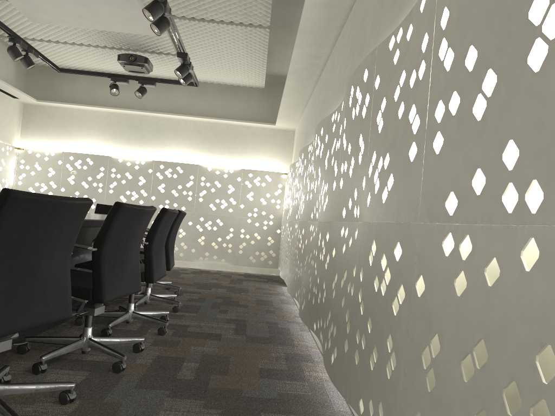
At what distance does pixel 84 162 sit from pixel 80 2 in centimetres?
330

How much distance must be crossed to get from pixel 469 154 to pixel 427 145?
0.21 meters

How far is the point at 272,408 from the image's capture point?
1.88m

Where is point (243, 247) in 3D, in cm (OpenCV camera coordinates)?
(-46, 53, 647)

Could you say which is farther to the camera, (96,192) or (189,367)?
(96,192)

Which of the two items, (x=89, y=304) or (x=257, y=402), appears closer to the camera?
(x=257, y=402)

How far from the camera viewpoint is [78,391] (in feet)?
6.15

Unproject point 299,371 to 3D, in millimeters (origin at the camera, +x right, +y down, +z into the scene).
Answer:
(109, 812, 2381)

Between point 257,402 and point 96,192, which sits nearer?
point 257,402

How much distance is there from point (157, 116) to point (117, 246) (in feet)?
15.4

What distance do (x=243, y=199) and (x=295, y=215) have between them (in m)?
1.97

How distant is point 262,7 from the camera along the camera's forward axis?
400cm

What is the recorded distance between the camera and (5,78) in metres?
6.01

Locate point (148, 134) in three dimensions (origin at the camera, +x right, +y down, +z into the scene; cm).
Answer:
(-176, -101, 659)

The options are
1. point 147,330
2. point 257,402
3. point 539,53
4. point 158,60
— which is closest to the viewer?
point 539,53

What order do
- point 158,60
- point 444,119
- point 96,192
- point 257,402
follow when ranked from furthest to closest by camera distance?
1. point 96,192
2. point 158,60
3. point 257,402
4. point 444,119

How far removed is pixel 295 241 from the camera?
4.45m

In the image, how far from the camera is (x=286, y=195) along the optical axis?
6.17 metres

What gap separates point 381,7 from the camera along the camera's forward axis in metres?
2.07

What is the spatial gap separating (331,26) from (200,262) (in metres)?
4.21

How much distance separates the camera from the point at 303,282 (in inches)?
132

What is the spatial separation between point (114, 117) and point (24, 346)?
4821 mm

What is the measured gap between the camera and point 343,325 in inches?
74.2
